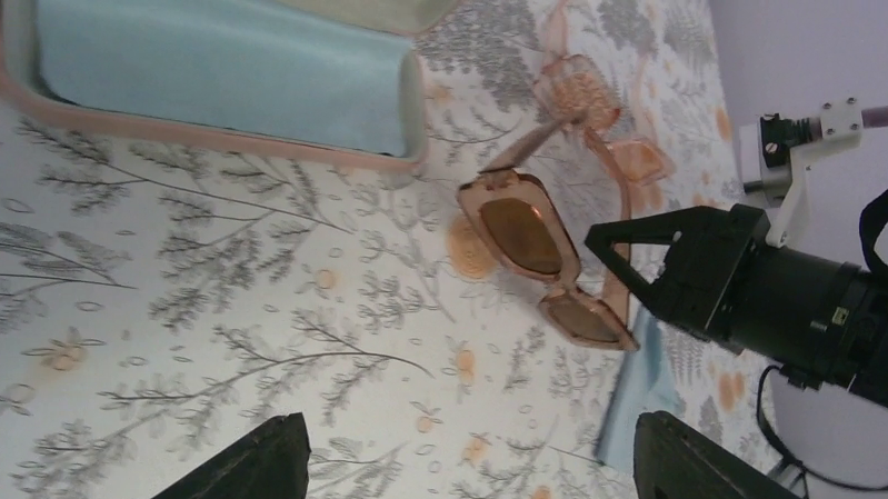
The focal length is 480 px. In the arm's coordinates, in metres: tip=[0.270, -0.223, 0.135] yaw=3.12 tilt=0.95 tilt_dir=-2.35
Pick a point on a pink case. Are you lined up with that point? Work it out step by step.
Pink case: pixel (12, 28)
Spot straight below the gripper: (242, 402)
Offset right in the image: about -0.082 m
Offset up in the image: about 0.121 m
Image right, in the arm's axes = (cos(yaw), sin(yaw)) = (cos(3.12), sin(3.12)) = (-1.000, 0.022)
Image up, in the arm's axes = (-sin(yaw), cos(yaw)) = (-0.022, -1.000)
Move = offset right * image right + offset up * image up = -0.082 * (-1.000, 0.022) + 0.121 * (-0.022, -1.000) = (0.079, -0.123) m
Target = tip + move = (0.270, -0.223) + (0.079, -0.123) = (0.349, -0.346) m
Distance to move = sqrt(0.079^2 + (-0.123)^2) = 0.146 m
Lined up (within 0.02 m)? 0.146 >= 0.02, so no
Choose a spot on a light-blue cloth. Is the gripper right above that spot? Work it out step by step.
Light-blue cloth: pixel (245, 66)
Spot straight below the gripper: (242, 402)
Offset right in the image: about -0.011 m
Offset up in the image: about 0.139 m
Image right, in the arm's axes = (cos(yaw), sin(yaw)) = (cos(3.12), sin(3.12)) = (-1.000, 0.022)
Image up, in the arm's axes = (-sin(yaw), cos(yaw)) = (-0.022, -1.000)
Move = offset right * image right + offset up * image up = -0.011 * (-1.000, 0.022) + 0.139 * (-0.022, -1.000) = (0.008, -0.139) m
Target = tip + move = (0.270, -0.223) + (0.008, -0.139) = (0.278, -0.362) m
Distance to move = sqrt(0.008^2 + (-0.139)^2) = 0.139 m
Lined up (within 0.02 m)? 0.139 >= 0.02, so no
